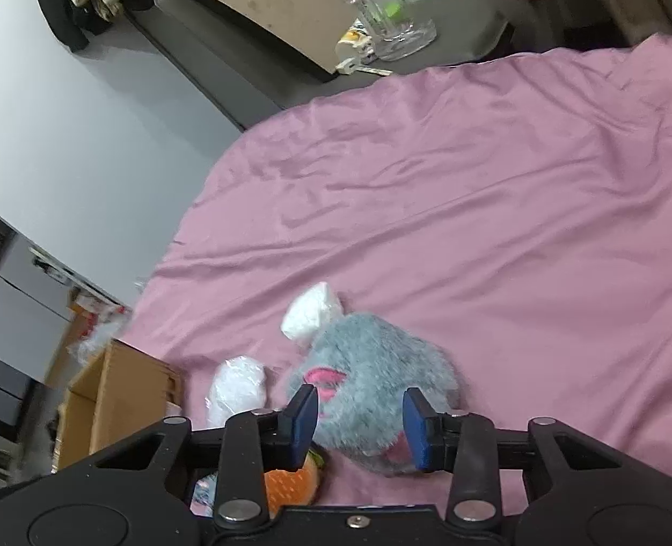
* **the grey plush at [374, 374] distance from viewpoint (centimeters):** 18.3
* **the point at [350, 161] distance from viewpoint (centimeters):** 42.2
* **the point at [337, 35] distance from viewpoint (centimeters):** 72.6
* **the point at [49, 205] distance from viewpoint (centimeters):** 114.6
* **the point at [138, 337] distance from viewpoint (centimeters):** 53.2
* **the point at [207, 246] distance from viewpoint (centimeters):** 52.5
